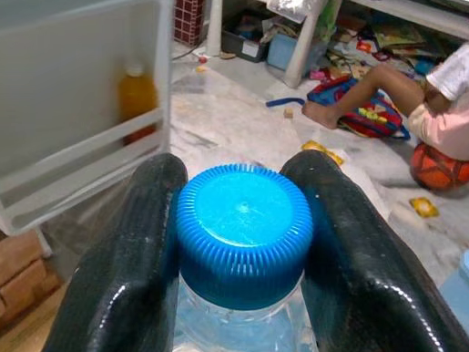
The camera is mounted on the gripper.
With the blue cap at (245, 228) as the reference, the fridge at (35, 19) lies to the left in the picture.
the on-screen vertical direction for getting the blue cap at (245, 228) to the fridge at (35, 19) is up
Pushing the fridge at (35, 19) to the blue cap at (245, 228) moves it, in depth from the camera, closer
